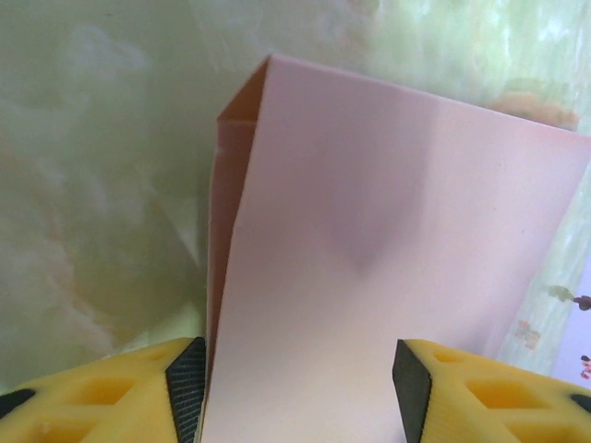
Q1. distance camera point (x=472, y=136)
A1. 17 cm

Q2. What's the depth of point (x=472, y=245) in this frame?
A2. 22 cm

Q3. How far from point (x=472, y=245) is point (x=554, y=282)?
A3. 29 cm

Q4. Along the viewing direction, how far away is point (x=41, y=313)?
A4. 8 cm

Q5. Quick one: depth of point (x=300, y=351)?
A5. 14 cm

Q6. Of point (x=58, y=112) and point (x=554, y=282), which one is farther from the camera?
A6. point (x=554, y=282)

Q7. Along the viewing direction, how far away is point (x=295, y=130)?
A7. 10 cm

